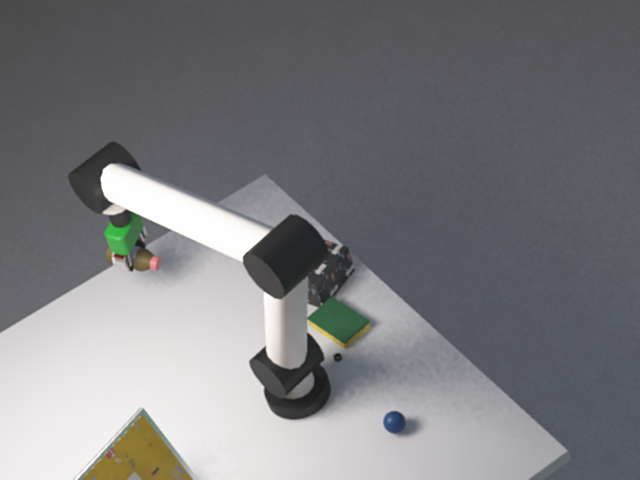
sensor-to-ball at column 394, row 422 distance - 2.34 meters
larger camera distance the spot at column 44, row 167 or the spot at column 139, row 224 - the spot at column 44, row 167
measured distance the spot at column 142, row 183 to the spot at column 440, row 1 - 2.57 meters
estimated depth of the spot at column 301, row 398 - 2.43 meters
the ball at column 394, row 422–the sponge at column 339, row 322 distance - 0.30 meters
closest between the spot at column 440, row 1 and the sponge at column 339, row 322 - the sponge at column 339, row 322
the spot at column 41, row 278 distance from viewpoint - 4.06 meters
